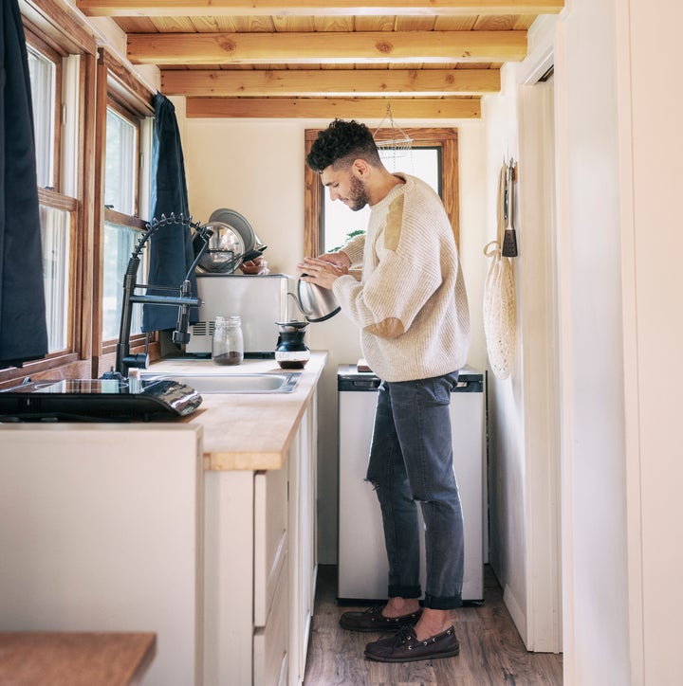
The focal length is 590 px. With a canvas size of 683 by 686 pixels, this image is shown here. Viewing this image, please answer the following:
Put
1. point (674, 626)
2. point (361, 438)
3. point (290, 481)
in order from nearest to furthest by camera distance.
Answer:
1. point (674, 626)
2. point (290, 481)
3. point (361, 438)

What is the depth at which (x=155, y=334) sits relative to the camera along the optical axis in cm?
270

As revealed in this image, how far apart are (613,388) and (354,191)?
1.08 meters

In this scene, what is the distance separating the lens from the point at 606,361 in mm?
1400

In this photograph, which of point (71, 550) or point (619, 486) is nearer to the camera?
point (71, 550)

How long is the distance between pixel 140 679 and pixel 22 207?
1.15 m

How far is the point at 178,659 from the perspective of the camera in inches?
37.1

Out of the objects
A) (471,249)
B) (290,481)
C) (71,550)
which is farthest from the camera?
(471,249)

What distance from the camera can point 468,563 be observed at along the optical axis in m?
2.46

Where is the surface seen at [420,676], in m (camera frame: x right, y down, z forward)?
(0.27, 1.13, 2.01)

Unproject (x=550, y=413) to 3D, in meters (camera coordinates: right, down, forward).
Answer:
(0.79, 0.27, 2.24)

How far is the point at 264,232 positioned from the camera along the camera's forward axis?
120 inches

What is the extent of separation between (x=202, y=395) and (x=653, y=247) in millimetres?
1154

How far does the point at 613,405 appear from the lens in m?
1.36

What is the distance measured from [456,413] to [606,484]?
1092 mm

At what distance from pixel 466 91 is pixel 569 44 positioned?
1.07m

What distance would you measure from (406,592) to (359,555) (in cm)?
26

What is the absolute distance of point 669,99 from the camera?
1.28 meters

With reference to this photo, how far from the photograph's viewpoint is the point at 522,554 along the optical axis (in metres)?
2.31

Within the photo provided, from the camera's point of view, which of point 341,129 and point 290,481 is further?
point 341,129

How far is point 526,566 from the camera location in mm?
2246

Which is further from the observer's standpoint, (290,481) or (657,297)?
(290,481)

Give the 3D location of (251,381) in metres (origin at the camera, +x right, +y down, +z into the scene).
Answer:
(-0.32, 0.14, 2.12)
